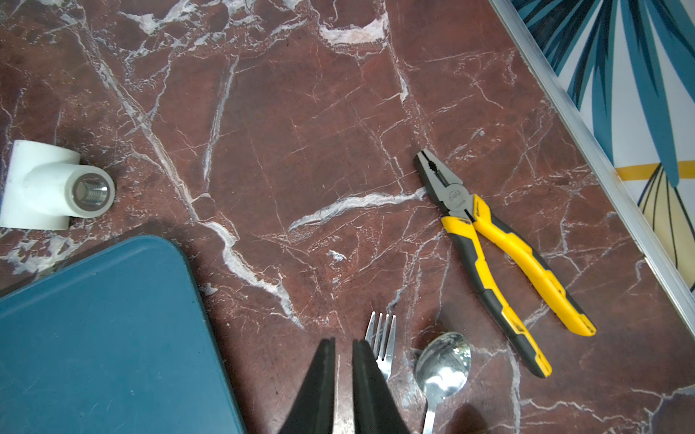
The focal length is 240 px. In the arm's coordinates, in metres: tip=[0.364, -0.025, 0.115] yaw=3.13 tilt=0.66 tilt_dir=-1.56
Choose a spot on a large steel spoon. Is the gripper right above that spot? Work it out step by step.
Large steel spoon: pixel (442, 368)
Going straight down, the gripper lands at: (345, 309)
Offset right in the picture ≈ 0.068 m
Offset up in the picture ≈ -0.033 m
Picture right, in the arm's axes = (cos(yaw), sin(yaw)) = (cos(3.13), sin(3.13)) = (-1.000, 0.012)
Picture up, in the arm's axes = (-sin(yaw), cos(yaw)) = (-0.012, -1.000)
Move = offset right × picture right + offset up × picture up = 0.068 × (-1.000, 0.012) + (-0.033) × (-0.012, -1.000) = (-0.068, 0.034) m
Goal = tip + move = (0.364, -0.025) + (-0.068, 0.034) = (0.296, 0.009) m
Length of the move = √((-0.068)² + 0.034²) = 0.076 m
Lined up (within 0.02 m)? 0.076 ≥ 0.02, so no
